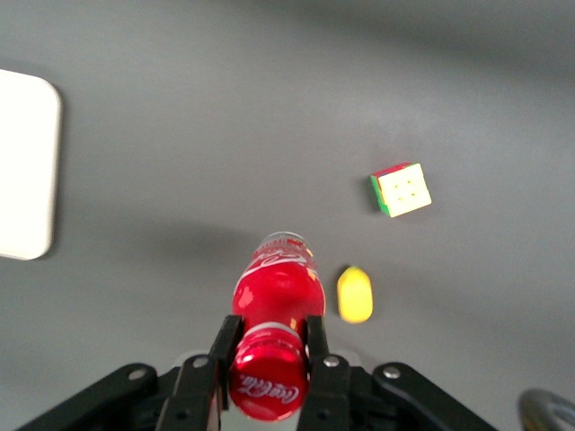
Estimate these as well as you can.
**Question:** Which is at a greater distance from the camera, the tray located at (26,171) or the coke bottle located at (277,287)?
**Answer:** the tray

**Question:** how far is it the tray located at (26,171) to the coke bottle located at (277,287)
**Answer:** 511 millimeters

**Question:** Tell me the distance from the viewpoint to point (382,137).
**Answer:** 476 millimeters

